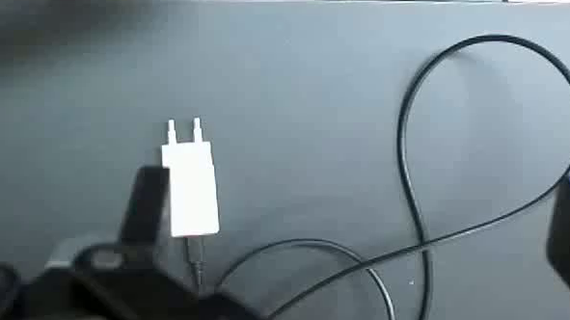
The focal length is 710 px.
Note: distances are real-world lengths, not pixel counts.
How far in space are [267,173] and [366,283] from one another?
11.4 cm

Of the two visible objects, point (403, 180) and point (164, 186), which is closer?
point (164, 186)

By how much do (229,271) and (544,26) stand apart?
302 millimetres

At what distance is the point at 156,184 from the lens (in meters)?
0.14

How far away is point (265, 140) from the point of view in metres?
0.54

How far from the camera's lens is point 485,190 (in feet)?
1.82

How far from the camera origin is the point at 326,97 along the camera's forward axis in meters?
0.54

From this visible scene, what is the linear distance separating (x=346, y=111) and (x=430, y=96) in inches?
2.54

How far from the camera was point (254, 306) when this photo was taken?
1.806ft

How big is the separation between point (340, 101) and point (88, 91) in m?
0.19

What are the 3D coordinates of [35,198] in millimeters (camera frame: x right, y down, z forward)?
(-190, 29, 527)

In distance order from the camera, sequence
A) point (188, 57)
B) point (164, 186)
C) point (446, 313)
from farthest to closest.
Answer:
point (446, 313) > point (188, 57) > point (164, 186)

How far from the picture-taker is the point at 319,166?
0.54 m

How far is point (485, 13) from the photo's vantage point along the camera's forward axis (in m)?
0.54

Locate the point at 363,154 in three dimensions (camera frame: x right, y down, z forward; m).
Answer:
(0.059, -0.005, 0.543)

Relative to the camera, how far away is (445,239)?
513 millimetres

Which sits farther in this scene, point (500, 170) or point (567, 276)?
point (500, 170)

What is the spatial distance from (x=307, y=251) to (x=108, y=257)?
440 millimetres

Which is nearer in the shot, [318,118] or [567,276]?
[567,276]

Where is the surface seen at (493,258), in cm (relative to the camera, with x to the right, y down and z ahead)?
(15.8, 7.5, 56.1)

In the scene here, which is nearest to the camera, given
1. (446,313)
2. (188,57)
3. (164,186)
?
(164,186)

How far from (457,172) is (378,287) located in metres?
0.11

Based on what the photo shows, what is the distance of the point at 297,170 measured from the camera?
1.773 feet
